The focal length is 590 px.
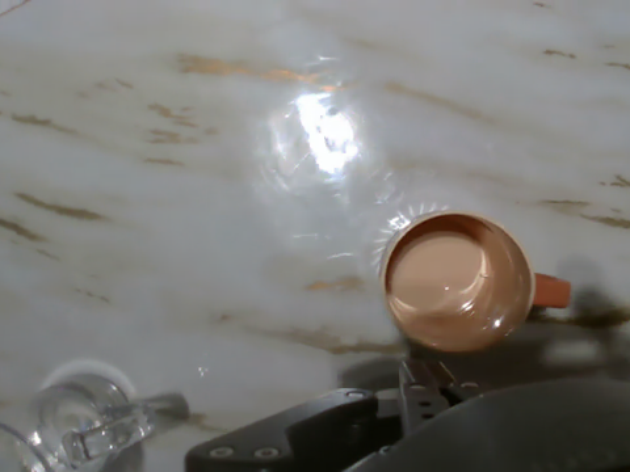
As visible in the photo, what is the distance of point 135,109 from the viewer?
1.452ft

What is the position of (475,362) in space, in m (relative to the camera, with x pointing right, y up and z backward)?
(0.117, -0.092, -0.431)

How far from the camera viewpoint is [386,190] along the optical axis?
1.414ft

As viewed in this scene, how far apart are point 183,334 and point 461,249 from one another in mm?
215

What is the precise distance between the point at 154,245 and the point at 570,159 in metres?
0.309

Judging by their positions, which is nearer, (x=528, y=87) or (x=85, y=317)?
(x=528, y=87)

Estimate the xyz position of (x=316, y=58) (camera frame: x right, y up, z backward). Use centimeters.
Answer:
(0.1, 12.9, -43.1)

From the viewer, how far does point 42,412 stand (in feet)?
1.373

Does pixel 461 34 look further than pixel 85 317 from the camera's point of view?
No

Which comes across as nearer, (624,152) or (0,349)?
(624,152)

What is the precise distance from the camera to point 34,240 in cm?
45.2

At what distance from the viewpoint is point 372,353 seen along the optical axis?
1.432 feet

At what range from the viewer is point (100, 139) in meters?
0.445

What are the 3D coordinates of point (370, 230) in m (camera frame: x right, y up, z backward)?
(0.041, 0.004, -0.433)

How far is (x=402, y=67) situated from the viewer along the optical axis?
42.7cm

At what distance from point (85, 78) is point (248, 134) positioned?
128 mm

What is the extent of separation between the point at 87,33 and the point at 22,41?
49 mm

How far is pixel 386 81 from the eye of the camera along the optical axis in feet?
1.404

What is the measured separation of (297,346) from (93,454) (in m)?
0.152

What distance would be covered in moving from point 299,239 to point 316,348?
0.082m

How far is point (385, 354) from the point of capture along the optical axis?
17.16 inches
